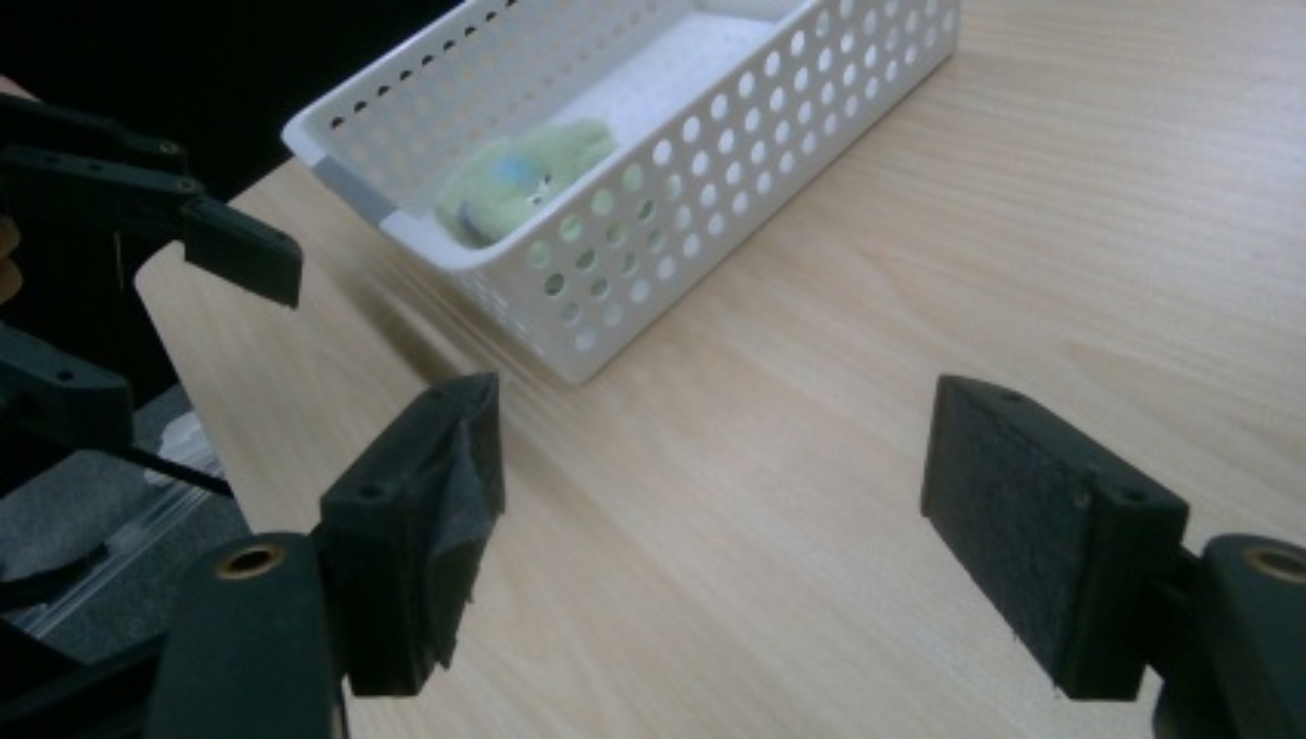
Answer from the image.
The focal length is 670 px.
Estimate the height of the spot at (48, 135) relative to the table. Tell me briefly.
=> The spot at (48, 135) is 14.9 cm above the table.
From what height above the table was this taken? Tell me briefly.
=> The camera is 20.2 cm above the table.
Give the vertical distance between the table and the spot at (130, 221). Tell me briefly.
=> Measured up from the table, the spot at (130, 221) is at 12.5 cm.
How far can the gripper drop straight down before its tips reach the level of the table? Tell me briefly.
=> The tool tip's height over the table is 11.2 cm.
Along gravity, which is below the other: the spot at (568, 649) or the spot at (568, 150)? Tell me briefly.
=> Of the spot at (568, 649) and the spot at (568, 150), the spot at (568, 649) is lower.
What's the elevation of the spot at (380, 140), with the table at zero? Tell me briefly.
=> The spot at (380, 140) is 5.1 cm above the table.
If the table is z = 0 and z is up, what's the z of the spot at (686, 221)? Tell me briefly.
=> Measured up from the table, the spot at (686, 221) is at 3.6 cm.
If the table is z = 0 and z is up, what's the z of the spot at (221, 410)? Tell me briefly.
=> Measured up from the table, the spot at (221, 410) is at 0.0 cm.
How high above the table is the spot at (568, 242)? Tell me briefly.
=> The spot at (568, 242) is 6.6 cm above the table.
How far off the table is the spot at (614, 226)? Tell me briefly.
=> The spot at (614, 226) is 5.6 cm above the table.
